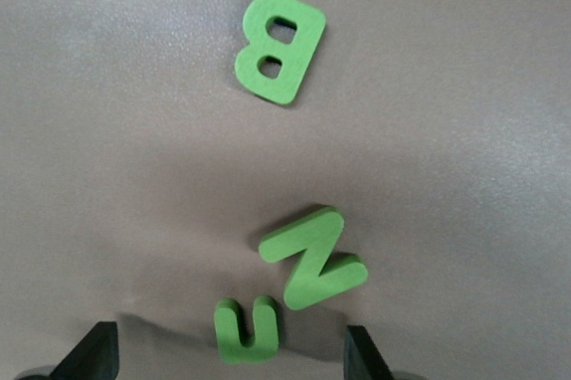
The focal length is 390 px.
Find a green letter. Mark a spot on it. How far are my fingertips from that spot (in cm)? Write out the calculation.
Where the fingertips would meet: at (231, 343), depth ≈ 16.4 cm
Green letter: at (271, 8), depth ≈ 11.9 cm
Forward = object depth - fingertip depth = 11.9 - 16.4 = -4.5 cm
Right of the fingertips ≈ 1.5 cm
Down from the fingertips ≈ -12.1 cm
Distance = sqrt(forward^2 + right^2 + down^2) = sqrt((-4.5)^2 + 1.5^2 + (-12.1)^2) = 13.0 cm
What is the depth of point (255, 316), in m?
0.143
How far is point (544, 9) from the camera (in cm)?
12.2
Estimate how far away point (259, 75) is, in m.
0.124
